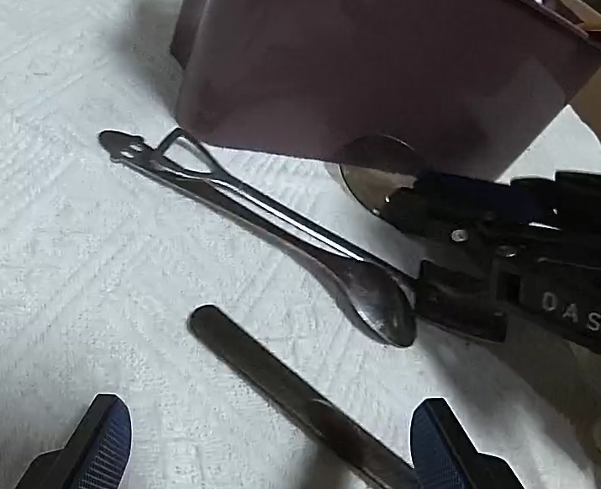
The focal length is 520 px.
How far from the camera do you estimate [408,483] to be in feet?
0.471

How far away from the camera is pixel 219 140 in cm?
19.8

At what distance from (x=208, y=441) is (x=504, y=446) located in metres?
0.109

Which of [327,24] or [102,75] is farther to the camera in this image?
[102,75]

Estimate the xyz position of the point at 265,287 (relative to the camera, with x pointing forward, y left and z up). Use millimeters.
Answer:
(168, 11, -14)

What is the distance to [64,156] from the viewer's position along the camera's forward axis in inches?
6.51

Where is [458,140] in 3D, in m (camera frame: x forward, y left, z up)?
(0.227, -0.073, 0.048)

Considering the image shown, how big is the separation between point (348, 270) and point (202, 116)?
0.080 metres

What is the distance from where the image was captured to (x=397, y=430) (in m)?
0.156

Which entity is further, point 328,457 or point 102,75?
point 102,75

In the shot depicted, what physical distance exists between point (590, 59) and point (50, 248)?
0.229 metres

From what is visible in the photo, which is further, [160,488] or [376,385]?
[376,385]

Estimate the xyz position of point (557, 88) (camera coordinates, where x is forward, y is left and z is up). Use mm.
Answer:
(209, -118, 72)

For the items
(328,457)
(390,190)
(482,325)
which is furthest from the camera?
(390,190)

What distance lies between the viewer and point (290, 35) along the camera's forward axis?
16.5cm

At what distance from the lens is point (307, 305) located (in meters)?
0.171

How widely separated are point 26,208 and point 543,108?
8.64 inches

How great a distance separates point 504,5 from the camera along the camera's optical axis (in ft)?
0.548

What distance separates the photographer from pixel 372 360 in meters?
0.168

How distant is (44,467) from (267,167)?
0.147 metres

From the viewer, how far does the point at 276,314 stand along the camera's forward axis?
16.4 centimetres

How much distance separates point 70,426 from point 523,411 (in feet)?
0.530

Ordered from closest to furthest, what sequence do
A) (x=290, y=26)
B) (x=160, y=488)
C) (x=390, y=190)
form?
(x=160, y=488), (x=290, y=26), (x=390, y=190)
